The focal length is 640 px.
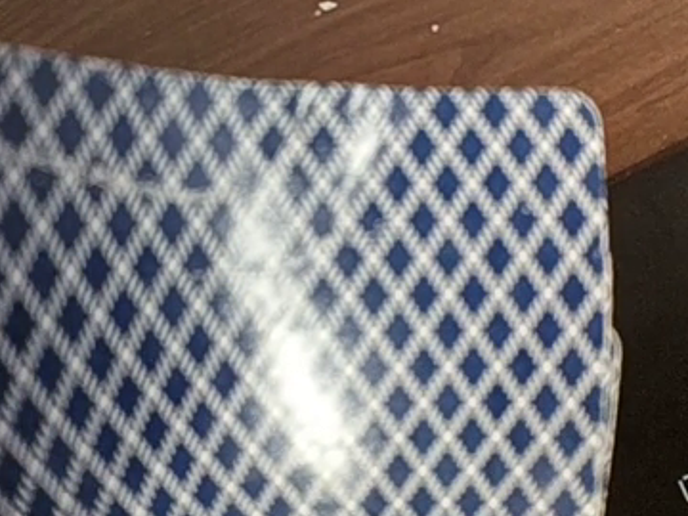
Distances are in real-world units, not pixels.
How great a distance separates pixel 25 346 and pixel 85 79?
22mm

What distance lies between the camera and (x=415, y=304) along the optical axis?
0.052 metres

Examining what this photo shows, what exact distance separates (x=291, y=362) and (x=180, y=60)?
28.3 centimetres

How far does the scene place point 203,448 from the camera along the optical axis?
0.171 feet

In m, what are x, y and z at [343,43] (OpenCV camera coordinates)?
(-0.001, -0.103, 0.297)

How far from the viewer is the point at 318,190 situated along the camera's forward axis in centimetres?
5.2

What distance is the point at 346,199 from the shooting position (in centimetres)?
5.2

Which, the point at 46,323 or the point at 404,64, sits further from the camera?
the point at 404,64

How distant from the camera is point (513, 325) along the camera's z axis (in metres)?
0.053

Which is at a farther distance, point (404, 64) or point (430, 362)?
point (404, 64)

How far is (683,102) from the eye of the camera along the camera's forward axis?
0.901 feet

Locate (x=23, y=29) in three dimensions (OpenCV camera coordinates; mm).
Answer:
(-183, -129, 320)

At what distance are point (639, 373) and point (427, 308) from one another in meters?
0.225

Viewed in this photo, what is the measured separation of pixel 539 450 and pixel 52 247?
4.5cm

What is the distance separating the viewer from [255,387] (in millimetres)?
52

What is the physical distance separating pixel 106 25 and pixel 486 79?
7.91 inches

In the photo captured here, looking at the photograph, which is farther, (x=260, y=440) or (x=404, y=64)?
(x=404, y=64)

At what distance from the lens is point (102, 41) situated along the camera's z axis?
312mm

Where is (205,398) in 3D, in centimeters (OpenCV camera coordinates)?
(-1.2, 1.2, 5.2)

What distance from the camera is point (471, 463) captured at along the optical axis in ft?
0.175

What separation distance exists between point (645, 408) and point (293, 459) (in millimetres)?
228
